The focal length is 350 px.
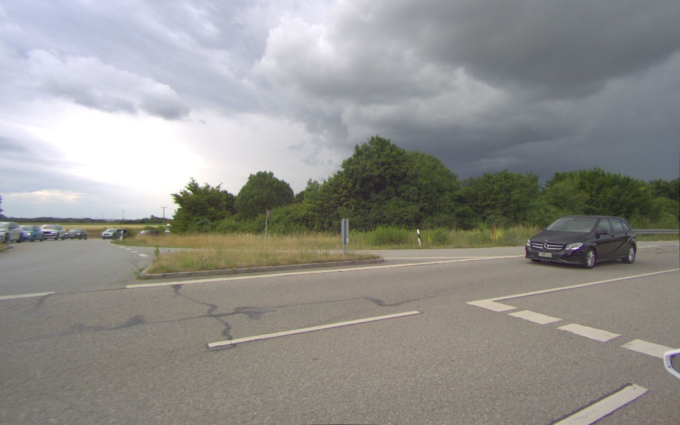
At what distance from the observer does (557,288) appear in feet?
22.9

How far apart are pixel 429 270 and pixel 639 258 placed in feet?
28.0

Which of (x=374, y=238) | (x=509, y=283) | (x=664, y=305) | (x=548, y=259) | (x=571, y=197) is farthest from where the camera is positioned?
(x=571, y=197)

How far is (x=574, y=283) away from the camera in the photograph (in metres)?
7.63

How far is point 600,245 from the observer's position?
10954mm

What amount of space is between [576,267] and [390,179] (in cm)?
2305

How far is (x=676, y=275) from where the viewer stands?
28.6 feet

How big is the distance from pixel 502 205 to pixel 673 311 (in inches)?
1049

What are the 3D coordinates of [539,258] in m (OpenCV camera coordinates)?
(6.57, 1.40, 11.65)

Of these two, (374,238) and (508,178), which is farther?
(508,178)

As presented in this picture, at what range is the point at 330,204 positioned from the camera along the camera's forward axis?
34.2 metres

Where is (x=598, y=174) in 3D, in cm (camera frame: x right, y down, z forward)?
(2762, -417, 3760)

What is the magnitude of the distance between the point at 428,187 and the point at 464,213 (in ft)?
13.3

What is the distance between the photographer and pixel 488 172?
1336 inches

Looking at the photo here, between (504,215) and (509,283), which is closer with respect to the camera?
(509,283)

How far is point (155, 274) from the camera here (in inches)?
308

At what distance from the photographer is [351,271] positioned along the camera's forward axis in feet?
28.7

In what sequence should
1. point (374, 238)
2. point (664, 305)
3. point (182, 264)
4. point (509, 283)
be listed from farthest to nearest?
point (374, 238) → point (182, 264) → point (509, 283) → point (664, 305)

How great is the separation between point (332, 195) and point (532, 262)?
22.7 m

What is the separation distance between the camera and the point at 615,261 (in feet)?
37.1

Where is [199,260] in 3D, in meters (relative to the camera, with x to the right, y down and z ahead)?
(-3.57, 1.10, 8.69)

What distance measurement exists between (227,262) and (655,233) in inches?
1217

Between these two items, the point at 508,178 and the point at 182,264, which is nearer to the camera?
the point at 182,264
